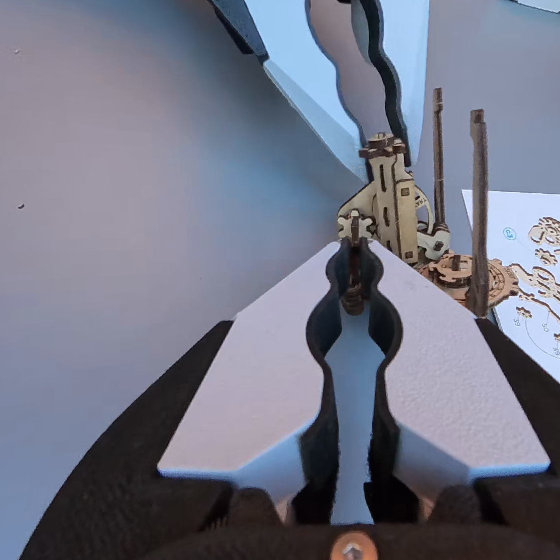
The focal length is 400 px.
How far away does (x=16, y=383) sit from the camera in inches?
6.52

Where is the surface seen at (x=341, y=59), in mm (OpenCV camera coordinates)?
(41, -135, 243)

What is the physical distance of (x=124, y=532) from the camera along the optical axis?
63 millimetres

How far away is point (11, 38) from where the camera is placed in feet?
0.742

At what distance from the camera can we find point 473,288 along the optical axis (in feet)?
0.415

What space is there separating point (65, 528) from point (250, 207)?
0.501ft

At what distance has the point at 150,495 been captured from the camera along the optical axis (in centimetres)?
6.6

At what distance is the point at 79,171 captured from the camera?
20.1cm

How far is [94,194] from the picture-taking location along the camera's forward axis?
19.7 cm

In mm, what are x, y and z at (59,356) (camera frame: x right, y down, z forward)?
(-77, 28, 170)

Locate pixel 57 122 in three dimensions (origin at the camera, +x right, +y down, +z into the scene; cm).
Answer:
(-9.7, -7.2, 21.0)

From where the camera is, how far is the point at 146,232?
0.191 meters

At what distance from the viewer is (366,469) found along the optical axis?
15.7 centimetres
